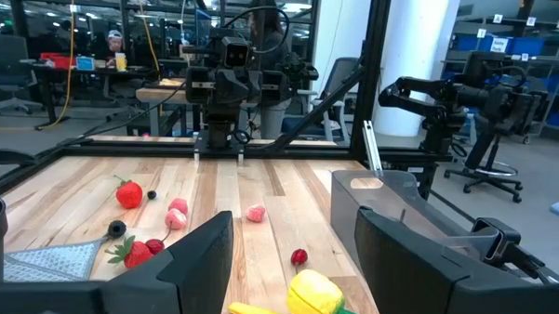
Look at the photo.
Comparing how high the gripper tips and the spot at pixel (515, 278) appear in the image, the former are higher.
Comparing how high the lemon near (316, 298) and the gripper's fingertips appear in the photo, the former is lower.
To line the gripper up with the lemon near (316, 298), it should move 3.7 centimetres to the right and 15.0 centimetres down.
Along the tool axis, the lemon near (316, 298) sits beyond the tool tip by 12.3 centimetres.
